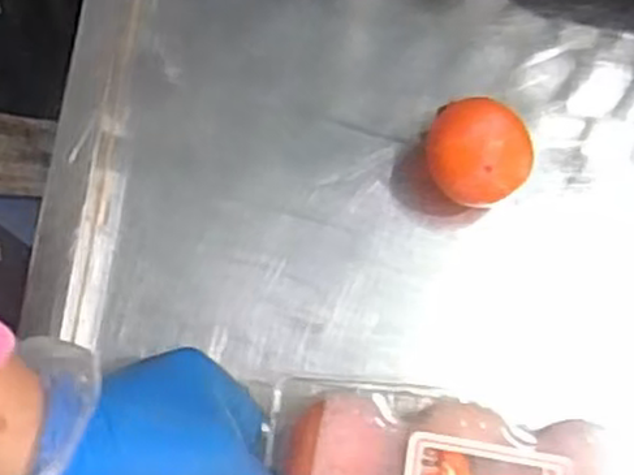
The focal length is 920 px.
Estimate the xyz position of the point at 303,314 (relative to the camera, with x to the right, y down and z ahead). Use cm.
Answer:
(-0.6, 3.3, 39.8)

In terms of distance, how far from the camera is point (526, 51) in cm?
42.7

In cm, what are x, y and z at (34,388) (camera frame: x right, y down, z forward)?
(-8.8, 4.7, 28.2)

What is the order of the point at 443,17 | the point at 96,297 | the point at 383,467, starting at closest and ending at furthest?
1. the point at 383,467
2. the point at 96,297
3. the point at 443,17

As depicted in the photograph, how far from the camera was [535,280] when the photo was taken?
40.7 centimetres

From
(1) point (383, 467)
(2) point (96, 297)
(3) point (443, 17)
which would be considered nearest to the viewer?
(1) point (383, 467)

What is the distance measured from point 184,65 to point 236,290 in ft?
0.356

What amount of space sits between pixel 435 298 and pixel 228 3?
16.9cm

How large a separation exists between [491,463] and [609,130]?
0.176m

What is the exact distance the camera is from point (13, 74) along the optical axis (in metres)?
0.622

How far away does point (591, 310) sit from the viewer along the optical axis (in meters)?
0.406

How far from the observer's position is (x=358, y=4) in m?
0.434

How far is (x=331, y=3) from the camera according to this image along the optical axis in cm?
43.3

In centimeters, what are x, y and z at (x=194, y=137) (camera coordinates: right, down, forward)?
(-5.5, -4.5, 41.3)

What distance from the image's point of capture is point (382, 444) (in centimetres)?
33.1

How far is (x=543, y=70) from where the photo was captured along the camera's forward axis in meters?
0.426

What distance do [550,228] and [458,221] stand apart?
0.135 feet

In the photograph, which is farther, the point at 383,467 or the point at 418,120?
the point at 418,120

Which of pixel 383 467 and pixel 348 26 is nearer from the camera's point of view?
pixel 383 467

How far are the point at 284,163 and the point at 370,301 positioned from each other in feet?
0.241

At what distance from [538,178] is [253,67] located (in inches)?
5.52

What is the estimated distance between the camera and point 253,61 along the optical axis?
42.6 cm

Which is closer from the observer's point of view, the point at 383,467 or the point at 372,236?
the point at 383,467
